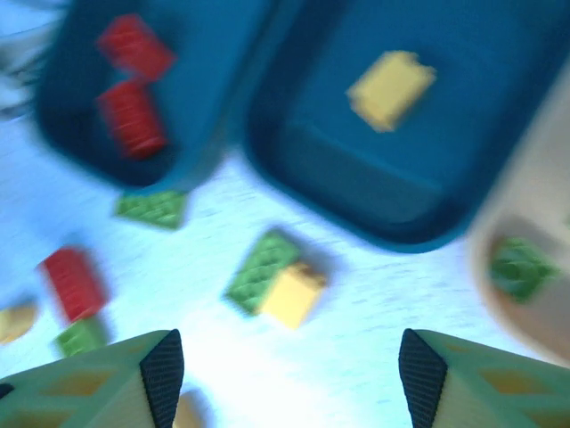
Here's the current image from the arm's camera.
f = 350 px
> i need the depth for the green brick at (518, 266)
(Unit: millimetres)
Depth: 213 millimetres.
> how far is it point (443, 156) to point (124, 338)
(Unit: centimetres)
~31 centimetres
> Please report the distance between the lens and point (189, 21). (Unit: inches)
That's 12 inches.
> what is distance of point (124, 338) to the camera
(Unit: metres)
It's 0.31 metres away.
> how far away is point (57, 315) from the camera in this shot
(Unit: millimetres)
Looks like 330 millimetres.
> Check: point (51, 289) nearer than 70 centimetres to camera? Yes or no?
yes
